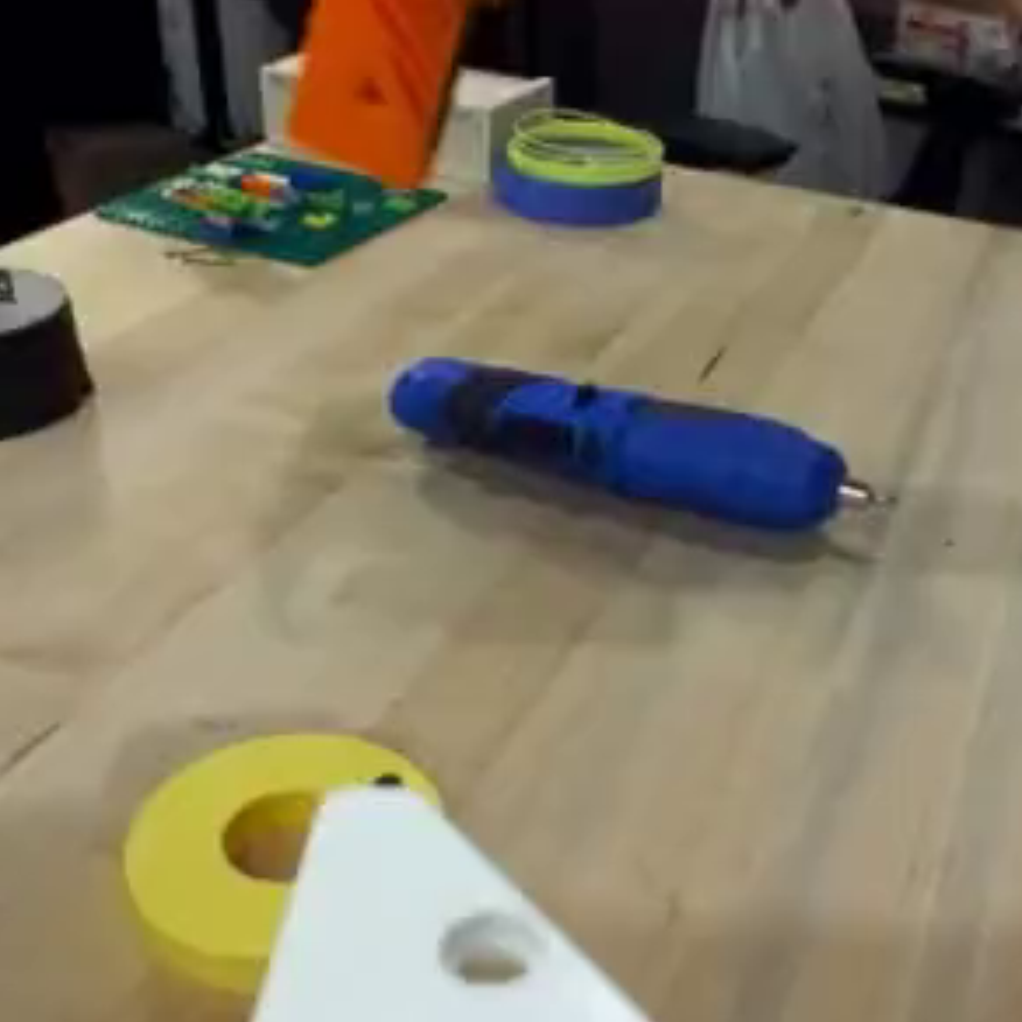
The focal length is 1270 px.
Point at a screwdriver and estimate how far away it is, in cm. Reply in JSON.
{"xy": [719, 463], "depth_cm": 52.8}
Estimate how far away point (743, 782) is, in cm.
42.2
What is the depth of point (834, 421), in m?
0.649
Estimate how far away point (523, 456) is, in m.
0.561
